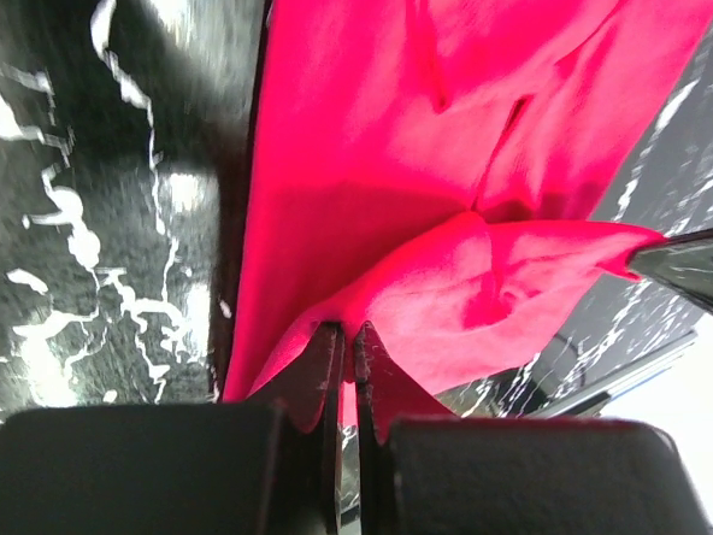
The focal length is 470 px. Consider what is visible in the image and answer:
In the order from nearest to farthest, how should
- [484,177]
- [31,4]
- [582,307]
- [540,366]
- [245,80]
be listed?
[31,4] → [245,80] → [484,177] → [582,307] → [540,366]

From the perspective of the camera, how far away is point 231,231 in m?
0.170

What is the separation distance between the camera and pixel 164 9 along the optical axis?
0.116 m

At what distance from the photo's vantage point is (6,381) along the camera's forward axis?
16.3 centimetres

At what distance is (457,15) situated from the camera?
15.3 cm

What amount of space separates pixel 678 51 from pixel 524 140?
0.299 feet

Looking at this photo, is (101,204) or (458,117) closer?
(101,204)

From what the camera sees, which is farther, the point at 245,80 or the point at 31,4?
the point at 245,80

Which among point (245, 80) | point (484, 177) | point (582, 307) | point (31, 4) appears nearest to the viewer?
point (31, 4)

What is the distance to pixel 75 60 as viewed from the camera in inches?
4.49

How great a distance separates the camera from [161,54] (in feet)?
0.402

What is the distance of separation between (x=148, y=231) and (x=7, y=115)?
50 mm

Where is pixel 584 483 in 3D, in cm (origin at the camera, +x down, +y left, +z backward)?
(1.4, -1.5, -3.0)

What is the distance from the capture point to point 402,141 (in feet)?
0.572

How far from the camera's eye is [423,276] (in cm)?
18.5

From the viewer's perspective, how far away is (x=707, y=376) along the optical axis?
2.391ft

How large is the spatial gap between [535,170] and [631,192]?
12.7 centimetres

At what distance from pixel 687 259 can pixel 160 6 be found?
10.21 inches

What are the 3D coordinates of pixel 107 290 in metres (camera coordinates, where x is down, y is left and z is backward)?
(0.008, 0.085, -0.160)

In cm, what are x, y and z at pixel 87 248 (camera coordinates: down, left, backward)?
(-0.6, 8.5, -14.7)

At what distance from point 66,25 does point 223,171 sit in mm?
57

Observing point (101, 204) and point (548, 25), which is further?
point (548, 25)

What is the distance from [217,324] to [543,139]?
0.164 metres
